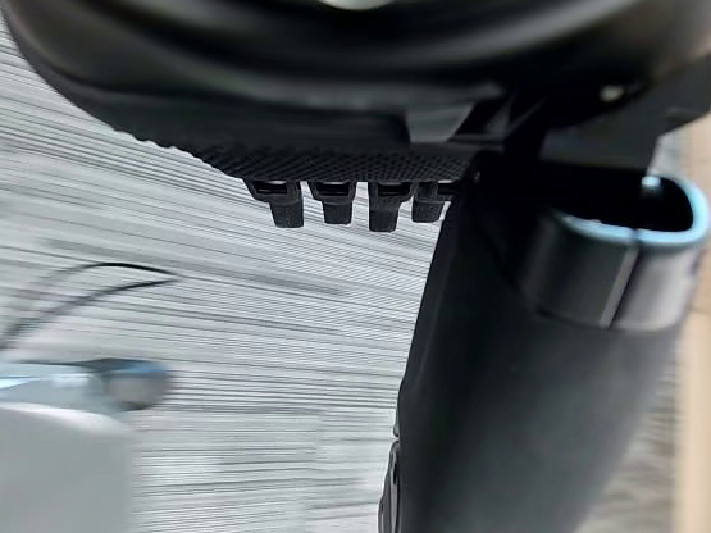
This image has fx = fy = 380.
Find how much deeper pixel [227, 336] is than pixel [492, 468] in this image. Answer in cm.
The gap is 54.8 cm.

How far off is pixel [194, 183] from whoever took this picture (cm)?
Estimated at 60.5 cm.

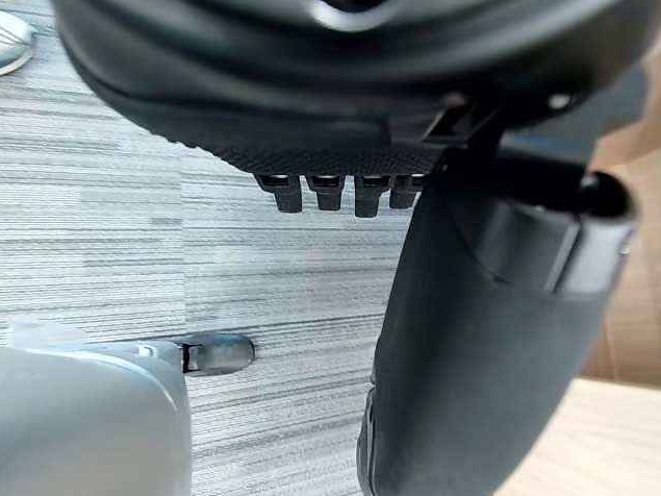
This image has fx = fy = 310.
How far off is pixel [341, 473] from whoever took this picture (cm)?
Estimated at 58.4 cm.

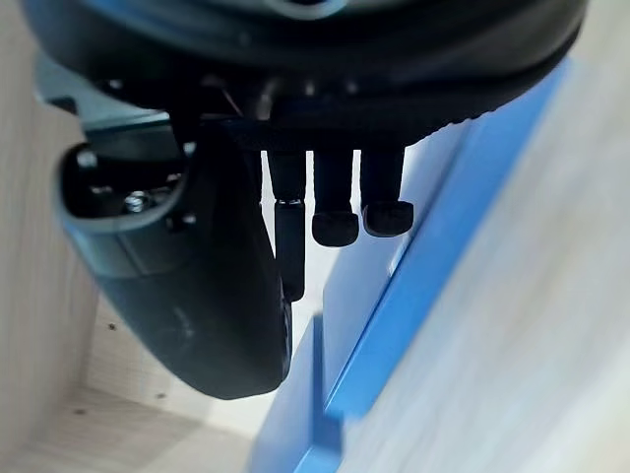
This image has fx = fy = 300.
How far off is pixel [548, 422] from whoever took this picture (cm)?
Estimated at 13.9 cm.

